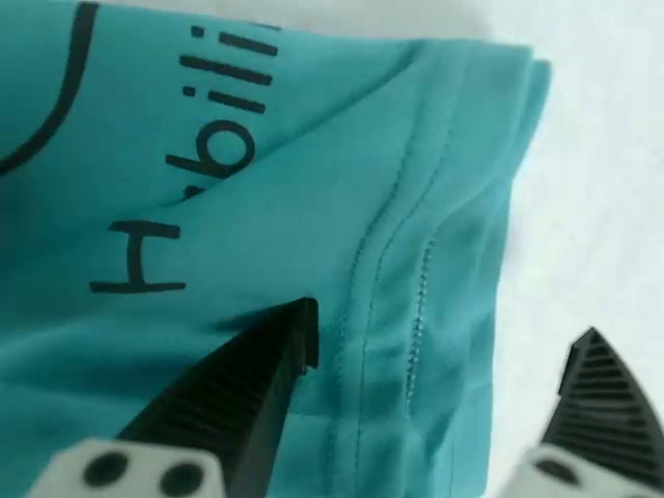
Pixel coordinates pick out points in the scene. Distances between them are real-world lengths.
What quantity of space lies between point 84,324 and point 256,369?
50mm

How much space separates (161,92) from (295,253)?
0.159 ft

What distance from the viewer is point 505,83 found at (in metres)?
0.11

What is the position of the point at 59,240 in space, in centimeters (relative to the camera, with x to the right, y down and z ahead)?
(-6.9, -0.2, 11.4)

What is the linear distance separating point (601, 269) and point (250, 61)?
0.11 meters

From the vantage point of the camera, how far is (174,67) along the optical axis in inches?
4.19

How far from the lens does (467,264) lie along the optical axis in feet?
0.41

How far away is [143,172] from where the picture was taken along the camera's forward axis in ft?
0.36

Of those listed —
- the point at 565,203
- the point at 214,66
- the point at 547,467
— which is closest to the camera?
the point at 547,467

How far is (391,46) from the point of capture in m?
0.11

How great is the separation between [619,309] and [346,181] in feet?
0.30

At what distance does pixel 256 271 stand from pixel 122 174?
0.04 meters

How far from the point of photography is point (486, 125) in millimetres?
114

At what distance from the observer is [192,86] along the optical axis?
0.354 ft

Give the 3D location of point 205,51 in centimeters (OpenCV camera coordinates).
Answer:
(-3.1, -4.5, 10.6)

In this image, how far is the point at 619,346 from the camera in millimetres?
144

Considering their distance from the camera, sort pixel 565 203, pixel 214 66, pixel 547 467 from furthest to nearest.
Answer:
pixel 565 203
pixel 214 66
pixel 547 467

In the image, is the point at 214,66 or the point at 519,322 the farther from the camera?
the point at 519,322

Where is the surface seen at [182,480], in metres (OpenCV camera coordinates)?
(-0.025, 0.035, 0.072)

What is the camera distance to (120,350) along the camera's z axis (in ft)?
0.40

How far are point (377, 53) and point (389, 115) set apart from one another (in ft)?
0.05

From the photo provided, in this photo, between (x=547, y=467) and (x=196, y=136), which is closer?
(x=547, y=467)
